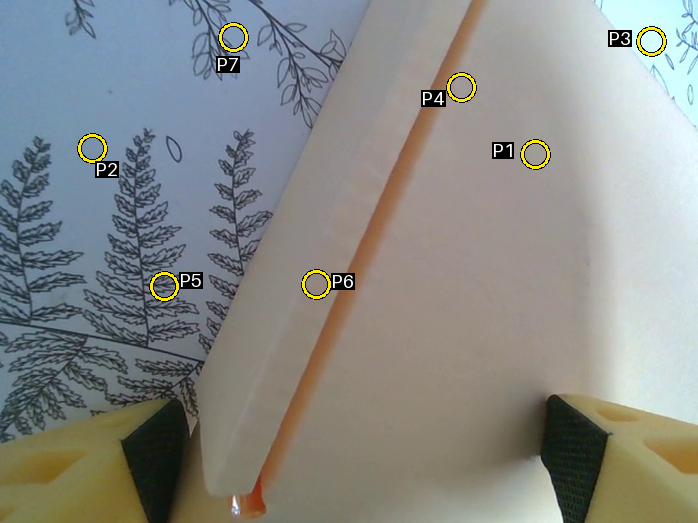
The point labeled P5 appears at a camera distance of 91 millimeters.
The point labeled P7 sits 88 millimeters from the camera.
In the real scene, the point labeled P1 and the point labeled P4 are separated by 22 millimeters, point to point.
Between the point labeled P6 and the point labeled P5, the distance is 43 millimeters.
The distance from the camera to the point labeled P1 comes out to 85 millimeters.
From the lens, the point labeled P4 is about 74 millimeters away.
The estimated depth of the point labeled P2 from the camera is 81 millimeters.
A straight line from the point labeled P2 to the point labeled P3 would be 175 millimeters long.
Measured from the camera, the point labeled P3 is 146 millimeters away.
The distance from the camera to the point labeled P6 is 65 millimeters.
